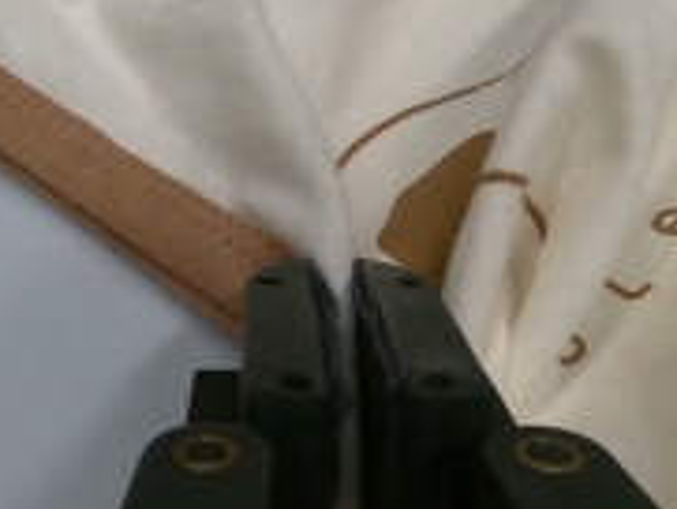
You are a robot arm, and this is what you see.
How far back is the cream cloth at (607, 151) relative to point (417, 338), as seen by the camera?
Options: 1.5 inches | 2.4 inches
1.5 inches
What's nearer the camera in this picture, point (488, 233) or point (645, 503)?
Options: point (488, 233) | point (645, 503)
point (645, 503)
Where along the depth axis is point (413, 58), counting from the camera?
Options: 8.2 inches | 5.3 inches | 12.8 inches
5.3 inches
What's the depth to point (1, 58)?
Options: 0.7 inches | 1.3 inches | 2.4 inches | 4.5 inches
4.5 inches
Say which is more distant from the camera: point (499, 61) or point (144, 256).
Options: point (499, 61) | point (144, 256)
point (499, 61)
I'd like to know the distance between the cream cloth at (607, 151) and point (417, 338).
Options: 3.0 inches | 2.1 inches | 1.5 inches
2.1 inches
